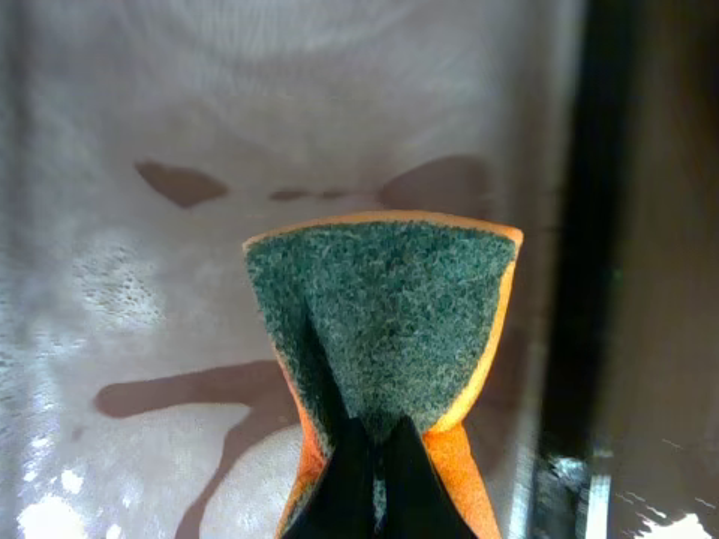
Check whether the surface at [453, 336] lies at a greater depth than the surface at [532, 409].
no

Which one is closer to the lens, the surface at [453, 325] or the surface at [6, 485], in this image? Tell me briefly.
That's the surface at [453, 325].

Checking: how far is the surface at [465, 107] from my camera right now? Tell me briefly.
That's 14.5 cm.

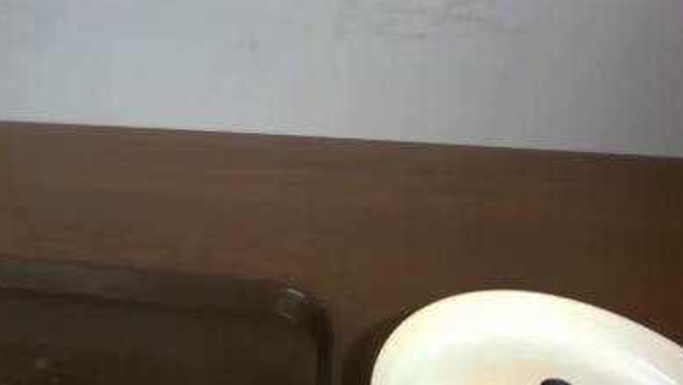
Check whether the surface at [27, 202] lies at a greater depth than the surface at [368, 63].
no

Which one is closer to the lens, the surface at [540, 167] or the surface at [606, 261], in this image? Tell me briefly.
That's the surface at [606, 261].

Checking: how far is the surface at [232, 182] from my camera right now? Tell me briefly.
That's 52.8 cm.

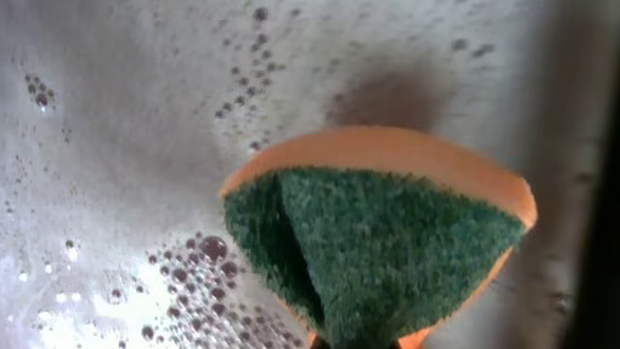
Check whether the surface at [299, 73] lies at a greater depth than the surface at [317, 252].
yes

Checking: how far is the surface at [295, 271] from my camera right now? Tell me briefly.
That's 8.8 cm.

